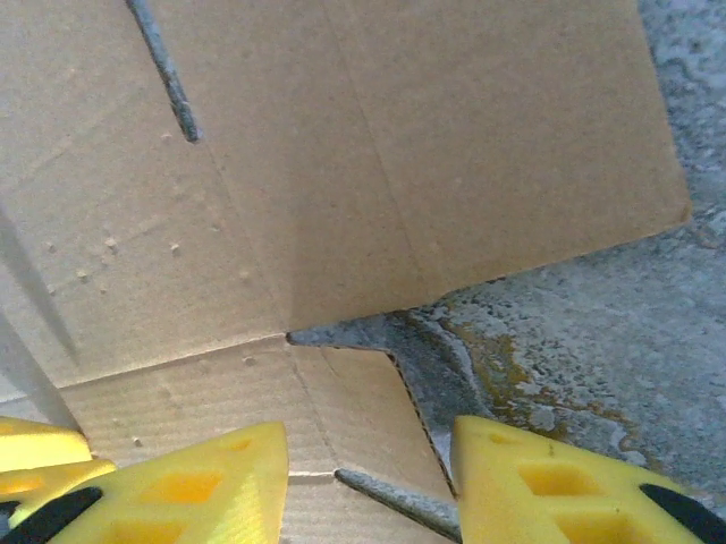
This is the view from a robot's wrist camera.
Input: How far into the scene is the spot at pixel column 84, row 314, counting from the camera? Report lengths in cm. Roughly is fine.
Output: 14 centimeters
Input: I'm trying to tell which is farther from the camera, the spot at pixel column 592, row 168 or the spot at pixel column 406, row 438.
Output: The spot at pixel column 406, row 438
Input: What's the depth of the spot at pixel column 221, row 482 in this frame? Report lengths in cm. Roughly is fine.
Output: 7 centimeters
Input: Would you say the spot at pixel column 678, row 342 lies more than 3 centimeters from where the camera is? True or false?
Output: True
Input: What is the true 3D distance from the spot at pixel column 84, row 314 to the spot at pixel column 592, row 168? Report lengths in cm. Roughly is fine.
Output: 14 centimeters
Input: dist the spot at pixel column 469, row 328 to the spot at pixel column 406, row 438? Report lengths in cm. Roughly is fine.
Output: 3 centimeters
Input: At what distance from the camera does the spot at pixel column 469, row 328 appear? Report lengths in cm. Roughly is fine.
Output: 9 centimeters
